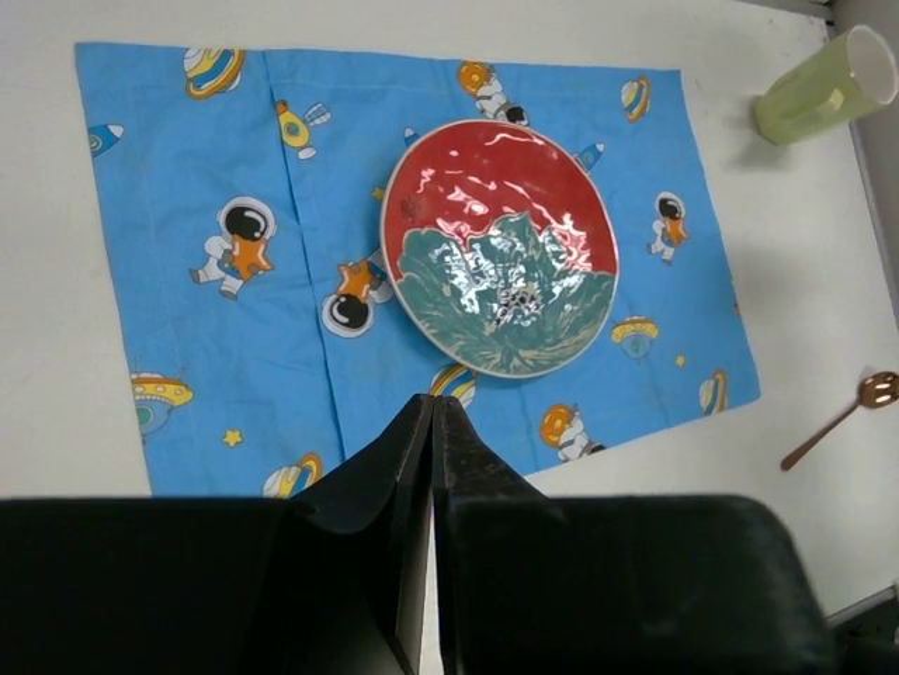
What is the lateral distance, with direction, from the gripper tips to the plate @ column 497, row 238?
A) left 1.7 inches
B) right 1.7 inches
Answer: B
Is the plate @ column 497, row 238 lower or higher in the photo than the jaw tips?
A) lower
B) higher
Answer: B
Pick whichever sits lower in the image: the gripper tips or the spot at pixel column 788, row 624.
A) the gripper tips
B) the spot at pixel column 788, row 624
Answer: B
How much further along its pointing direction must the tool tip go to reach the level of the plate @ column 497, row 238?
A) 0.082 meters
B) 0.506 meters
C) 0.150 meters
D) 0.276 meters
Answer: D
